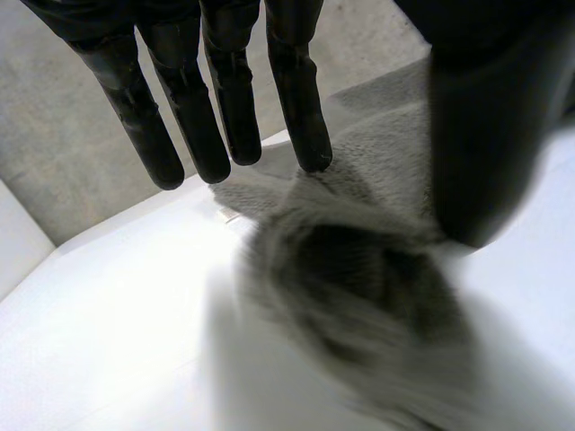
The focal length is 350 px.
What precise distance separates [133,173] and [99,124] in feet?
0.328

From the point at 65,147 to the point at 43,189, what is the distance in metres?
0.088

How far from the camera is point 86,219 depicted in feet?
2.151

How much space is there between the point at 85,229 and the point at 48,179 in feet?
0.355

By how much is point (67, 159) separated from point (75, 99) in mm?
105

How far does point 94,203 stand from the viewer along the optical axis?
65.0cm

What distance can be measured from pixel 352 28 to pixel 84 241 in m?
0.612

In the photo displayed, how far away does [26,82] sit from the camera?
570mm

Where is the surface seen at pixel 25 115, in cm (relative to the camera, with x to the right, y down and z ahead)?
(-43.9, -17.3, 58.4)

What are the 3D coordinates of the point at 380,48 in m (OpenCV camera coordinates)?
(0.176, -0.325, 0.670)

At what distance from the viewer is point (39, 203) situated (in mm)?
630

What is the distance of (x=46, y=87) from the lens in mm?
577

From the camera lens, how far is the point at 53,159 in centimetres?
61.3

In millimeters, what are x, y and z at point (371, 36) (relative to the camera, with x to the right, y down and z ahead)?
(156, -343, 660)

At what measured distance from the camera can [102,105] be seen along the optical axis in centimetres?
60.3

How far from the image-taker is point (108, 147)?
0.625 metres

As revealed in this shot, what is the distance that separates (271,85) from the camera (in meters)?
0.648

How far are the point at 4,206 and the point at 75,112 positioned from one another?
0.193 meters
